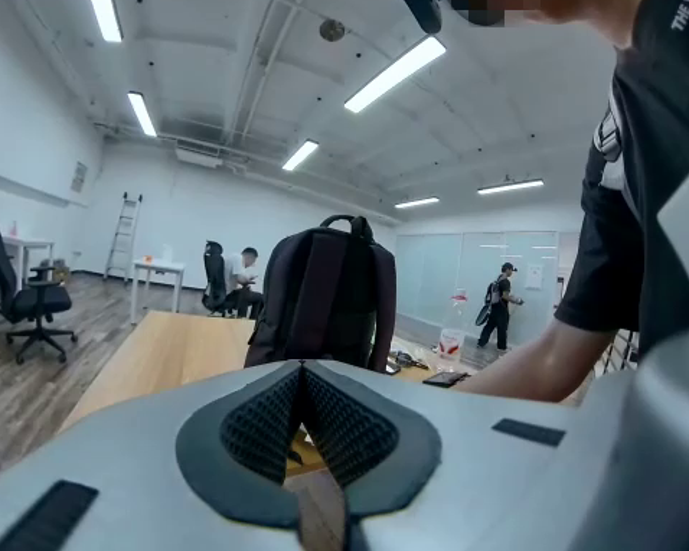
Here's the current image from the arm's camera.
Which of these two is further from the camera: the spot at pixel (424, 315), the spot at pixel (436, 159)?
Answer:
The spot at pixel (424, 315).
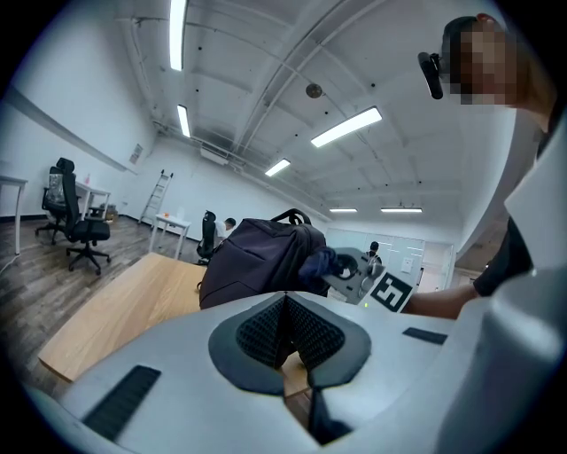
Which of these two is further from the camera: the spot at pixel (267, 126), the spot at pixel (214, 159)?
Answer:
The spot at pixel (214, 159).
